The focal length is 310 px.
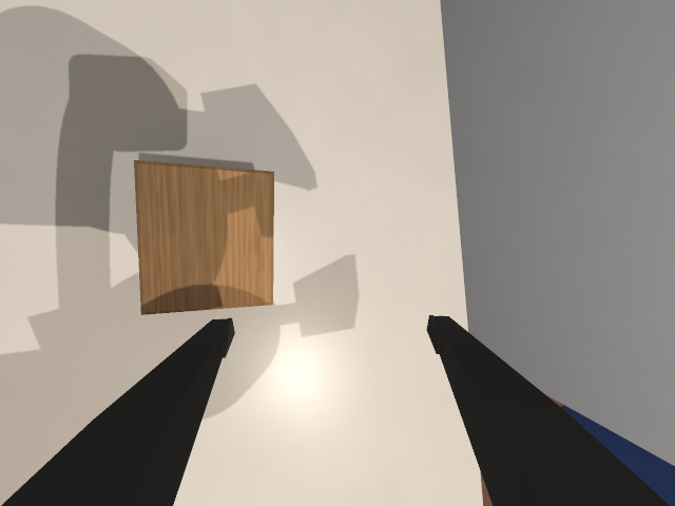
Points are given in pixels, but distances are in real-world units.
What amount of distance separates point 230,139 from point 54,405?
171mm

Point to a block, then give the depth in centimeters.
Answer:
[204,236], 13.1 centimeters

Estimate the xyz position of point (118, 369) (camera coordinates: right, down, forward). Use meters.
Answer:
(-0.122, 0.065, 0.174)

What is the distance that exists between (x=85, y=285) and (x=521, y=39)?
0.64 m

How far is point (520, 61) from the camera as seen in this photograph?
0.50 metres

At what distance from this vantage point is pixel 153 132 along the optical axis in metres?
0.17

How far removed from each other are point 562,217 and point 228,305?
54.6 centimetres

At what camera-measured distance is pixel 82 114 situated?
0.15m

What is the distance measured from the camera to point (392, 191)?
22.4cm

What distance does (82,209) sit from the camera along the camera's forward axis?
158mm

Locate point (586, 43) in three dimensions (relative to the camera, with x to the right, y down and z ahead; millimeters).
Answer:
(332, -279, 415)

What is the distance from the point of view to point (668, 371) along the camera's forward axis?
16.33 inches

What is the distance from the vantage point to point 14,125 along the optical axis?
0.14 metres

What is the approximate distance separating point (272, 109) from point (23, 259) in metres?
0.15

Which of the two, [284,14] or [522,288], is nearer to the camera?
[284,14]

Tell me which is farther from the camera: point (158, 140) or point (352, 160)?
point (352, 160)

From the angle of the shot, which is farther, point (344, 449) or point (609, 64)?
point (609, 64)

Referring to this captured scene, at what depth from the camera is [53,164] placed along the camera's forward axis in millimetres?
152
